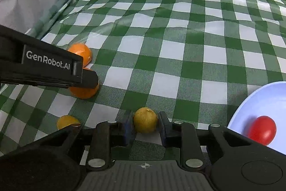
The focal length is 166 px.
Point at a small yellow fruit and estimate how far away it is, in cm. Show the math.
Pixel: (145, 119)
Edge pixels: (145, 106), (145, 133)
Size in pixels = 133 − 106 = 27 px
Physical size ≈ 2.2 cm
Depth = focal length × physical size ÷ size in pixels = 166 × 2.2 ÷ 27 = 13.5 cm
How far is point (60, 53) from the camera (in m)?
0.086
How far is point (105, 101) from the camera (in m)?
0.197
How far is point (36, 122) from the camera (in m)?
0.178
